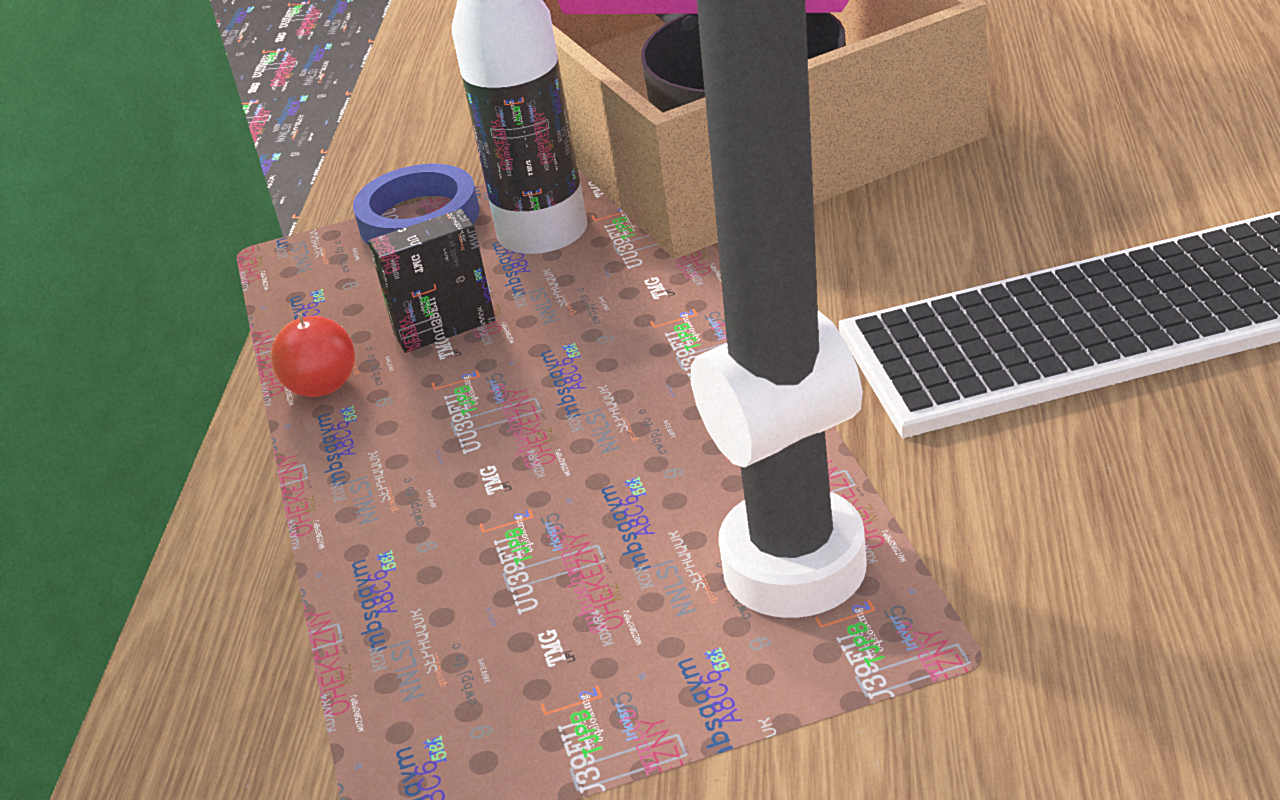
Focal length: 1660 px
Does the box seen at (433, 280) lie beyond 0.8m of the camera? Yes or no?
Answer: Yes
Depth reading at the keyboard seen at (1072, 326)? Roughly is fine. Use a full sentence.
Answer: From the viewpoint of this photo, the keyboard seen at (1072, 326) is 1.1m away.
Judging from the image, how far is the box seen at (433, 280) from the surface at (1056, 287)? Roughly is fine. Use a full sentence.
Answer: Measured in 3D, the distance from the box seen at (433, 280) to the surface at (1056, 287) is 0.5m.
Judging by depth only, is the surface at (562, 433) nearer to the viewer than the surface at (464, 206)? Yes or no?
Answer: Yes
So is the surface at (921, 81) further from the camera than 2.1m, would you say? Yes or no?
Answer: No
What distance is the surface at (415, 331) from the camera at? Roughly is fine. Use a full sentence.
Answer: Measured from the camera, the surface at (415, 331) is 1.3m away.
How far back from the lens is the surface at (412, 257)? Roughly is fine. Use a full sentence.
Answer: The photo places the surface at (412, 257) at a depth of 1.2m.
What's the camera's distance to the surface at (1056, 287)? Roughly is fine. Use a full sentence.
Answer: Relative to the camera, the surface at (1056, 287) sits at a depth of 1.2m.
